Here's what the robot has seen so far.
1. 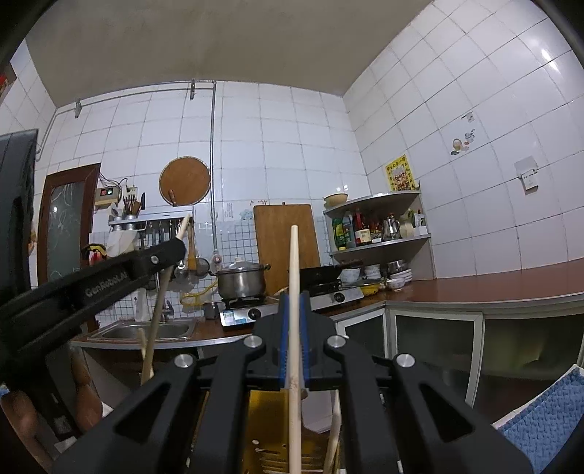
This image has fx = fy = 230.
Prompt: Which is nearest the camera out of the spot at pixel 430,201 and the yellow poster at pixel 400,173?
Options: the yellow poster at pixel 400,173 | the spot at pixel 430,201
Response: the spot at pixel 430,201

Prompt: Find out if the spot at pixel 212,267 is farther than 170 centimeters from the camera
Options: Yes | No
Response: No

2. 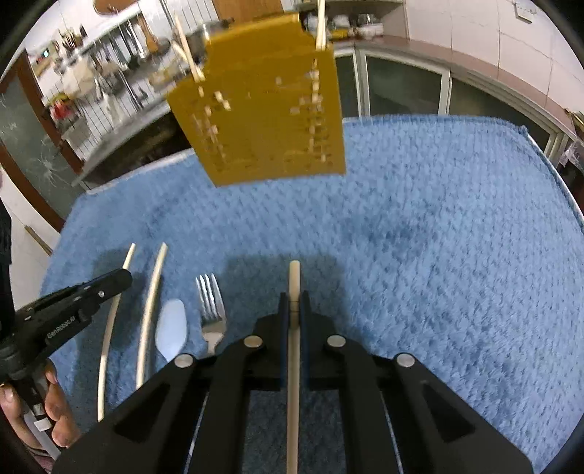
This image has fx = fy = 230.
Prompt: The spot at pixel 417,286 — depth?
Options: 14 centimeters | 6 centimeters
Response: 14 centimeters

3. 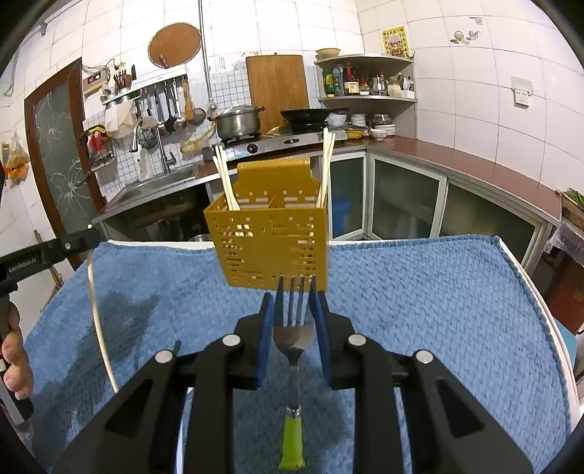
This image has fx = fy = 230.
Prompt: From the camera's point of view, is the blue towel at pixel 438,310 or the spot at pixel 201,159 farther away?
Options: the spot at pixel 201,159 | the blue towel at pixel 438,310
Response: the spot at pixel 201,159

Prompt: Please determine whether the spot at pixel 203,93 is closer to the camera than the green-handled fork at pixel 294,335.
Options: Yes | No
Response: No

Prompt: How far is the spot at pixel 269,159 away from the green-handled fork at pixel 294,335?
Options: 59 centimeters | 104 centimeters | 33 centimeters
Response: 104 centimeters

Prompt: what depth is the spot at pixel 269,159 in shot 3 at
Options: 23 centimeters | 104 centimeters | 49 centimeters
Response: 104 centimeters

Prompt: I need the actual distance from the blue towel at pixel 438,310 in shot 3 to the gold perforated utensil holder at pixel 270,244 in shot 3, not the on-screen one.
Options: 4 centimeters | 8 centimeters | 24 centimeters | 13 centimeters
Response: 24 centimeters

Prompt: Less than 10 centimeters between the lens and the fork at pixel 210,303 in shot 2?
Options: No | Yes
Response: No

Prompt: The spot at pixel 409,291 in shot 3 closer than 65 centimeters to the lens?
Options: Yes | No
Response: Yes

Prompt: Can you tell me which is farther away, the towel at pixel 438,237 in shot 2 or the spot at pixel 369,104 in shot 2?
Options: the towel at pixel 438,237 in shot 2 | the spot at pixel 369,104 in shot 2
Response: the spot at pixel 369,104 in shot 2

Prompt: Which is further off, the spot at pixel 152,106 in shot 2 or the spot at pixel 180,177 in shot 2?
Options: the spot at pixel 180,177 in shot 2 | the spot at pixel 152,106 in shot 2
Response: the spot at pixel 152,106 in shot 2

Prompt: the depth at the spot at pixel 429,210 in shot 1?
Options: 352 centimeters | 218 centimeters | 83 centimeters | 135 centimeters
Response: 135 centimeters

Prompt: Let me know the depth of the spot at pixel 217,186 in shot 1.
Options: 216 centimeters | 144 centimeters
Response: 144 centimeters

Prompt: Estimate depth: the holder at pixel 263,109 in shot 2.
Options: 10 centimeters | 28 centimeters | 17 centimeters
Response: 17 centimeters

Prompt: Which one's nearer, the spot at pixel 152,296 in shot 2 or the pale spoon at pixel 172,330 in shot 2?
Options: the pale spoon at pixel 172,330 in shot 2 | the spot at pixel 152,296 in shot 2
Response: the pale spoon at pixel 172,330 in shot 2

